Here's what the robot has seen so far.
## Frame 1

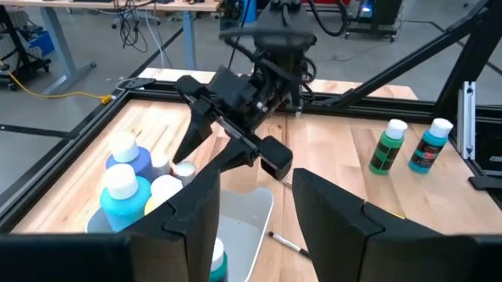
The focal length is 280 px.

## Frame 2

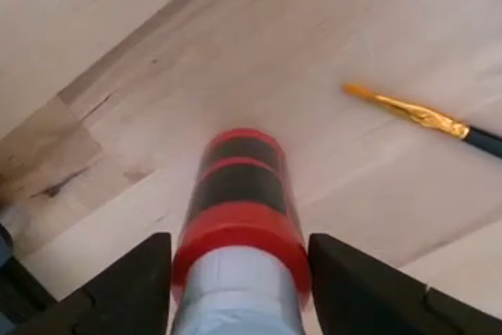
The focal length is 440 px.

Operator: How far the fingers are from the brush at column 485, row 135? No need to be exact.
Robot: 106 mm
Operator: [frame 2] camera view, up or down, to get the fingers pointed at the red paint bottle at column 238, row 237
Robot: up
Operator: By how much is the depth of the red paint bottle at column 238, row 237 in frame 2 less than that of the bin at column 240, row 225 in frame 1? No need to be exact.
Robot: 301 mm
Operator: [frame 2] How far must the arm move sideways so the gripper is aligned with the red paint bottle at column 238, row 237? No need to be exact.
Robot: left: 2 mm
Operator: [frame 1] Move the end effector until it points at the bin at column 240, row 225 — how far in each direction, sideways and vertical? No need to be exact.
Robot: left: 2 mm, down: 202 mm
